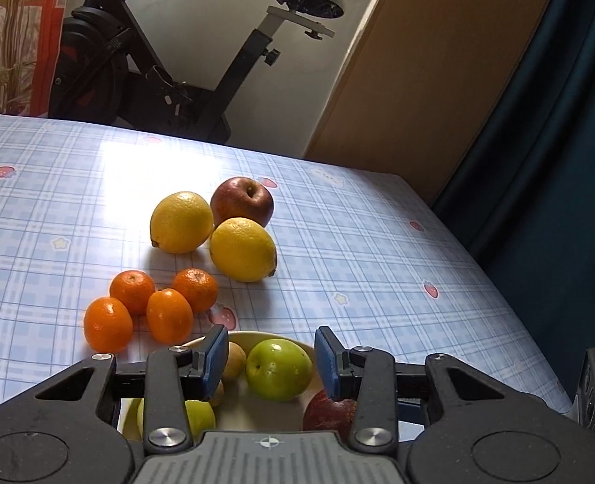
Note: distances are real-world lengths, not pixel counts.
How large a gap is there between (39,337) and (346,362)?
227 millimetres

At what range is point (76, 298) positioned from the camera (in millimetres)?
241

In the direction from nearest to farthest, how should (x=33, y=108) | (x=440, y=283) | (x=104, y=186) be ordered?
(x=104, y=186)
(x=440, y=283)
(x=33, y=108)

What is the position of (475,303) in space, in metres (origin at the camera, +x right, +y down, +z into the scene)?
(0.275, 0.091, 0.485)

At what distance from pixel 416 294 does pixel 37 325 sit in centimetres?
42.0

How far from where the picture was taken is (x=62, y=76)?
91.6 centimetres

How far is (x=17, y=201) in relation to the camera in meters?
0.277

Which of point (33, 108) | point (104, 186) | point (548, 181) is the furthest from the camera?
point (33, 108)

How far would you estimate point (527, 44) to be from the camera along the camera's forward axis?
53.5 centimetres

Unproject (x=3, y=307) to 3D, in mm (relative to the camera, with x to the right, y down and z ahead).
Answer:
(-227, 50, 199)

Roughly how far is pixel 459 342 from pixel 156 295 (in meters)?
0.357

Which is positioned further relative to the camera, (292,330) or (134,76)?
(134,76)

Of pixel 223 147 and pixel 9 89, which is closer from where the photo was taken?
pixel 223 147

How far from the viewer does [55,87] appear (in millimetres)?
933

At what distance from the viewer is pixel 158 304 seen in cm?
23.7

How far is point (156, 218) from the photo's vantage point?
0.968 ft

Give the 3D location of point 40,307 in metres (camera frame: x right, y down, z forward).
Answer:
(-0.200, 0.050, 0.218)

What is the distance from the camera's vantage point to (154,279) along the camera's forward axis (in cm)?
29.1

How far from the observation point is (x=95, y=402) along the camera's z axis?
64 millimetres

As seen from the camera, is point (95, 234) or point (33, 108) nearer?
point (95, 234)

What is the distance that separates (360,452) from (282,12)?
40.48 inches

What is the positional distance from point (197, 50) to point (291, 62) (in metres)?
0.367

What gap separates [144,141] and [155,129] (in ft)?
2.278
